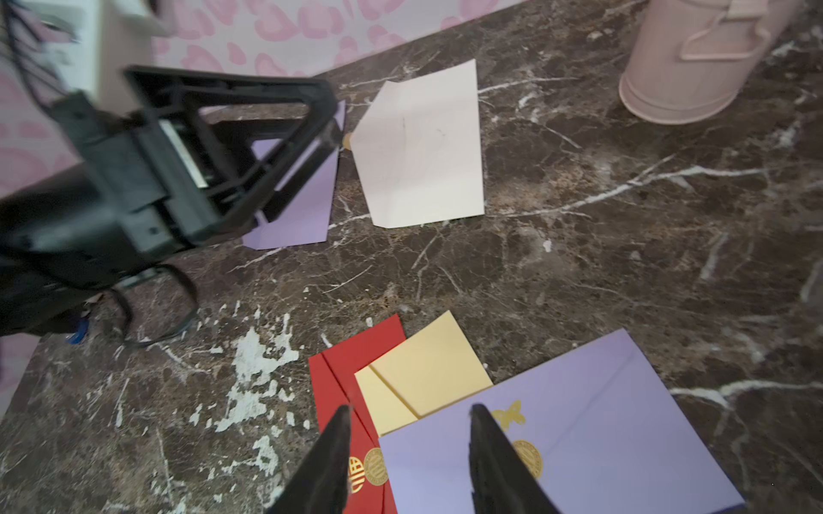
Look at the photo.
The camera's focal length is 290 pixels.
If a gripper meant to grasp the rightmost of the lavender envelope at pixel (624, 457) or the round gold seal at pixel (373, 463) in the image slipped onto the other one, which did it end up grasping? Answer: the round gold seal
Between the round gold seal at pixel (373, 463) and the lavender envelope at pixel (624, 457), which would max() with key set to pixel x return, the lavender envelope at pixel (624, 457) or the round gold seal at pixel (373, 463)? Answer: the lavender envelope
